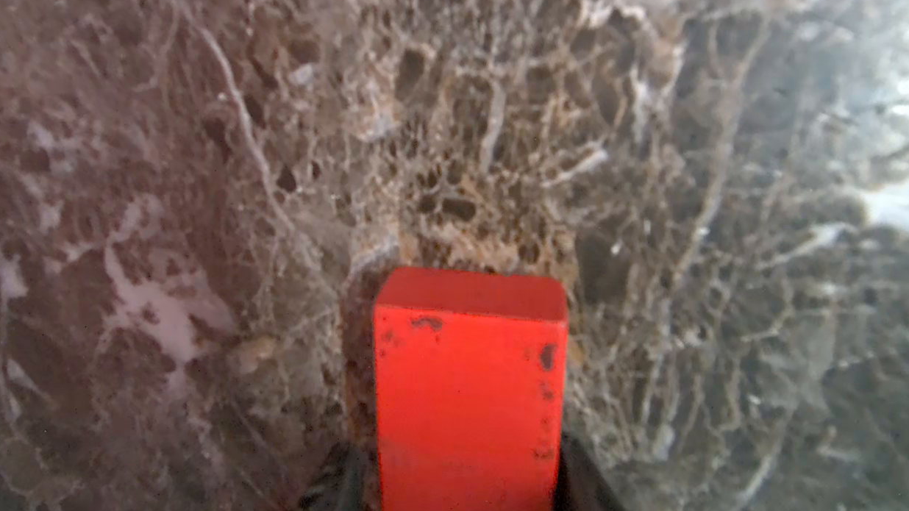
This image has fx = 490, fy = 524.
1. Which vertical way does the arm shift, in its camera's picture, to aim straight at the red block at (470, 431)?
up
